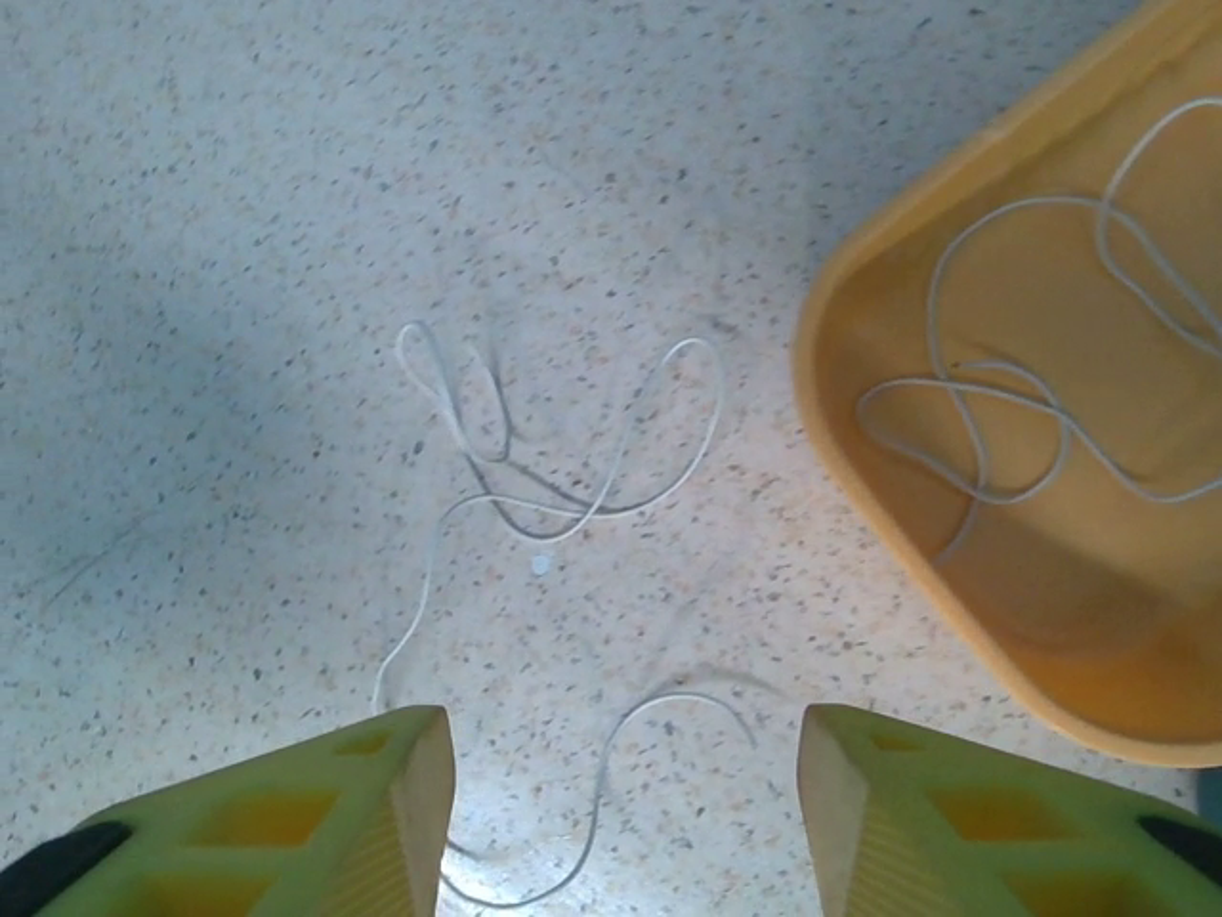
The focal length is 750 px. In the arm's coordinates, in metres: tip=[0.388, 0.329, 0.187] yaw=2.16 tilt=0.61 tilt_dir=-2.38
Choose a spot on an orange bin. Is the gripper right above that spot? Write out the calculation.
Orange bin: pixel (1083, 587)
Spot straight below the gripper: (681, 636)
Offset right in the image ~ 0.131 m
Offset up in the image ~ 0.016 m
Image right, in the arm's axes = (cos(yaw), sin(yaw)) = (cos(2.16), sin(2.16)) = (-0.556, 0.831)
Image up, in the arm's axes = (-sin(yaw), cos(yaw)) = (-0.831, -0.556)
Move = offset right * image right + offset up * image up = 0.131 * (-0.556, 0.831) + 0.016 * (-0.831, -0.556) = (-0.086, 0.100) m
Target = tip + move = (0.388, 0.329) + (-0.086, 0.100) = (0.302, 0.429) m
Length of the move = sqrt((-0.086)**2 + 0.100**2) = 0.132 m
Lined up (within 0.02 m)? 0.132 >= 0.02, so no
